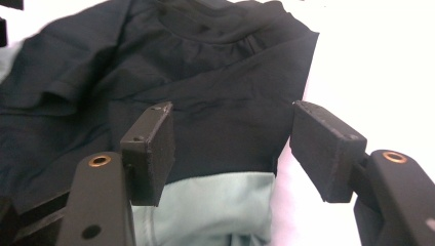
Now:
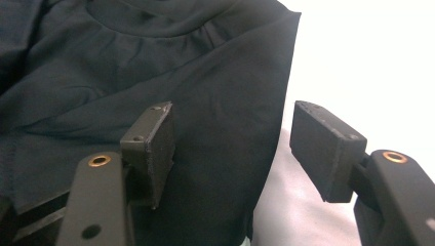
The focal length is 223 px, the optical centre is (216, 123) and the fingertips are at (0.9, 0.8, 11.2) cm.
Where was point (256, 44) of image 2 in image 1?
[285, 53]
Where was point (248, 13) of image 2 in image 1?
[281, 31]
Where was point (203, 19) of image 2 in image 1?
[246, 33]
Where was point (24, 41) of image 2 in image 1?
[114, 40]
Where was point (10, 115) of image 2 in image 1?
[110, 90]
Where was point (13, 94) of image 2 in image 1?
[112, 76]
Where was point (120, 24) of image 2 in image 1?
[185, 32]
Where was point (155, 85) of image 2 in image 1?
[211, 76]
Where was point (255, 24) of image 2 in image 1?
[285, 39]
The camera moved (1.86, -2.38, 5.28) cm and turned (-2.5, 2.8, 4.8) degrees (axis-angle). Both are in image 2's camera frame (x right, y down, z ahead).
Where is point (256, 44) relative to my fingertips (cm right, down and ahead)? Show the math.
Match in image 1: (285, 53)
Lens distortion: small, but there's too little parallax to triangulate reliably
Depth by eye ≈ 11.8 cm
Right of the camera = (x - centre x) · depth / focal length = (256 - 216) · 11.8 / 223 = 2.1 cm
Down from the camera = (y - centre y) · depth / focal length = (44 - 123) · 11.8 / 223 = -4.2 cm
Offset = (right, down, depth) - fingertips = (2.1, -4.2, 11.8) - (0.9, 0.8, 11.2) = (1.2, -5.0, 0.6) cm
Between the fingers? no
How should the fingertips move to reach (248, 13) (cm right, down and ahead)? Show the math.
Match in image 1: (281, 31)
Lens distortion: small
With the camera's turn undone = (281, 31) rotated by (2.5, -2.8, -4.8) degrees = (262, 16)
Shift in x = 262 - 248 = 14 px
Pixels from centre = 262 - 216 = 46 px
Depth = (focal length · move right - pixels from centre · move ahead) / shift = (223 · 1.86 - 46 · 5.28) / 14 = (414.78 - 242.88) / 14 = 171.9 / 14 = 12.3 cm
Right of the camera = (x - centre x) · depth / focal length = (248 - 216) · 12.3 / 223 = 1.8 cm
Down from the camera = (y - centre y) · depth / focal length = (13 - 123) · 12.3 / 223 = -6.1 cm
Offset = (right, down, depth) - fingertips = (1.8, -6.1, 12.3) - (0.9, 0.8, 11.2) = (0.9, -6.9, 1.1) cm
Between the fingers? no
